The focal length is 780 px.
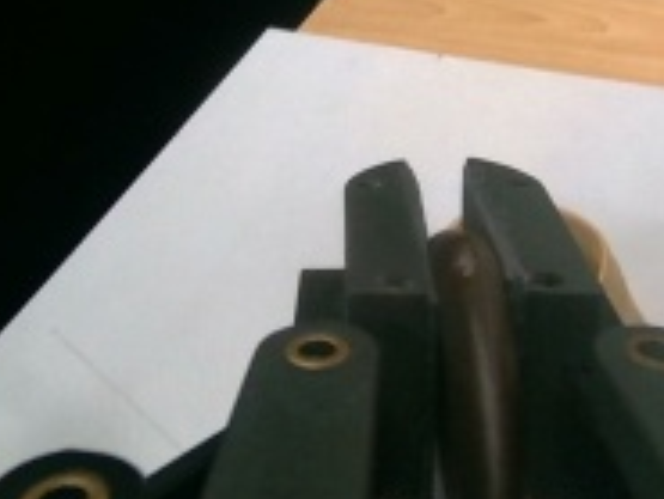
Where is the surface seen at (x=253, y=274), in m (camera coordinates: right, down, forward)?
(-0.049, 0.015, 0.492)

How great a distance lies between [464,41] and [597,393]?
0.519 meters

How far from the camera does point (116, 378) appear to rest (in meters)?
0.501

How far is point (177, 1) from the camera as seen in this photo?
50.10 inches

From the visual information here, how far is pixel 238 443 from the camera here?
0.206 ft

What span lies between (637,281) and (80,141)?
1.030 meters

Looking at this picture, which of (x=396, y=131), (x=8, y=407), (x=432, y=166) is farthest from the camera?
(x=8, y=407)

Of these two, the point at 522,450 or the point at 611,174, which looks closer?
the point at 522,450

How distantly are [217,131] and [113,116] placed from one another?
27.16 inches

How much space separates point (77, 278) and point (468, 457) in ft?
1.805

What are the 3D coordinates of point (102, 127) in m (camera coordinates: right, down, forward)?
(-0.362, -0.194, 1.235)

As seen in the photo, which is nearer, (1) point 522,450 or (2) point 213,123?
(1) point 522,450

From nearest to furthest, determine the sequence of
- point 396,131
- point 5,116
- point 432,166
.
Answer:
point 432,166 → point 396,131 → point 5,116

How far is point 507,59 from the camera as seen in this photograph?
523 millimetres

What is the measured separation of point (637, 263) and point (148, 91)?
3.454 ft

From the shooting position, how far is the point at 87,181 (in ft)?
4.077

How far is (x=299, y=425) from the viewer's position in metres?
0.064

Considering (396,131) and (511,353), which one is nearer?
(511,353)

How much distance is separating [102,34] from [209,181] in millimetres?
732

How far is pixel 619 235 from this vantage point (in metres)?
0.371

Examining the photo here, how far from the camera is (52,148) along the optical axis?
1191 mm

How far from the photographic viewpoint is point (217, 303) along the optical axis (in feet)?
1.626

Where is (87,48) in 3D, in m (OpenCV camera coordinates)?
(-0.373, -0.309, 1.187)
